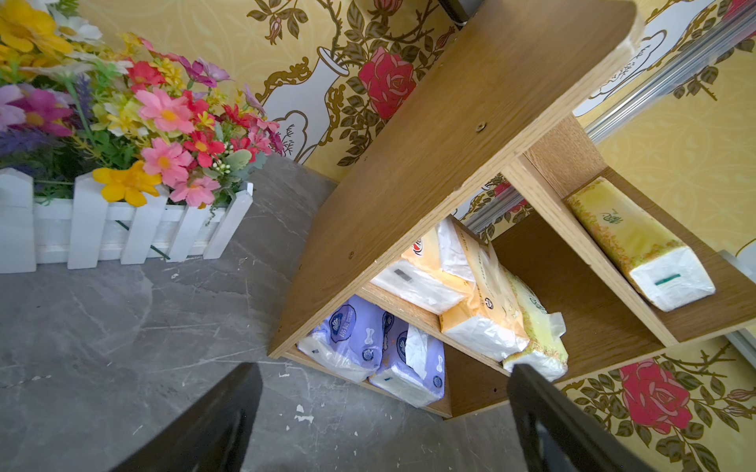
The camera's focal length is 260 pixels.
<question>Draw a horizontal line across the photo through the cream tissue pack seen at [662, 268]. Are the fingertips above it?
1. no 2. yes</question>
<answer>1. no</answer>
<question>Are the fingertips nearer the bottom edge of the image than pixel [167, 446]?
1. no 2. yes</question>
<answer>1. no</answer>
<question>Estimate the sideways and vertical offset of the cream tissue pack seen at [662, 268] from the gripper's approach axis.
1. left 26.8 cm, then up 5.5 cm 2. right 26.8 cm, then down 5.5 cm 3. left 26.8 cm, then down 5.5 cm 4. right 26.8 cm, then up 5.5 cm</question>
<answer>2. right 26.8 cm, then down 5.5 cm</answer>
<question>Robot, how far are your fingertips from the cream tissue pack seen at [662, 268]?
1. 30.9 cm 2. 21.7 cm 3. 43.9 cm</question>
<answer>1. 30.9 cm</answer>
